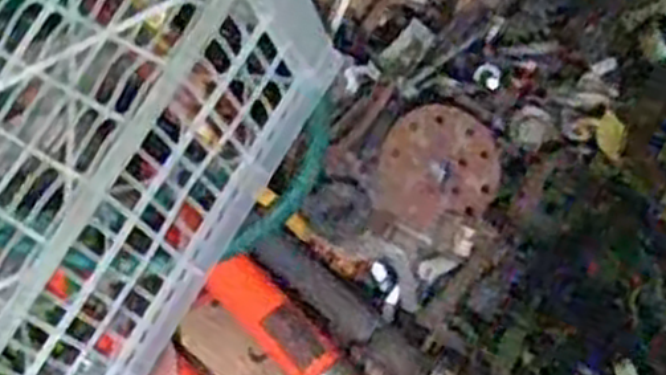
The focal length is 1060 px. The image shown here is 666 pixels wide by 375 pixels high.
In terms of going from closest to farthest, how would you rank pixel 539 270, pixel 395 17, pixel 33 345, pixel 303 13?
pixel 33 345 < pixel 303 13 < pixel 539 270 < pixel 395 17

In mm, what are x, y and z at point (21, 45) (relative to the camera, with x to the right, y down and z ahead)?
(-178, -81, 602)

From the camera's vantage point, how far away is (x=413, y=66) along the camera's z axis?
0.79 metres

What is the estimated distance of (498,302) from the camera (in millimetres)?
748

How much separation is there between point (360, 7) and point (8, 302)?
1.637 ft

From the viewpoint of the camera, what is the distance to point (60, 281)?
56.1 cm

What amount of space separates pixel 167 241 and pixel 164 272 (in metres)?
0.02

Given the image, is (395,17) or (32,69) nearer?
(32,69)

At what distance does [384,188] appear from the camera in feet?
2.48

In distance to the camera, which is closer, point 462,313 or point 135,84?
point 135,84

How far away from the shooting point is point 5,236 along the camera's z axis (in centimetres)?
55.8

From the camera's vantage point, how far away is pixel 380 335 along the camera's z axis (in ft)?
2.48

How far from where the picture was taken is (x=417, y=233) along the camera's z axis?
29.63 inches

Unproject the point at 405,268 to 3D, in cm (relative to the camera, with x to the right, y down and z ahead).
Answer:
(5.1, 5.7, 75.4)

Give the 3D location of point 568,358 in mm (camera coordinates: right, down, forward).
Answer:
(161, 117, 733)

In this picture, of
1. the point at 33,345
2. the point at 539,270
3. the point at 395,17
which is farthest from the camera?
the point at 395,17

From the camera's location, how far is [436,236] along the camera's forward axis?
75.2 cm

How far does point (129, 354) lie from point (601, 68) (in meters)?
0.42

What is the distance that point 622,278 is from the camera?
2.407 ft

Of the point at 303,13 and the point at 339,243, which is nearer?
the point at 303,13

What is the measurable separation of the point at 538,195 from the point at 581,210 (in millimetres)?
31

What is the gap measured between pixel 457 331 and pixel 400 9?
1.003 feet

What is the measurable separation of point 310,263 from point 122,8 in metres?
0.25
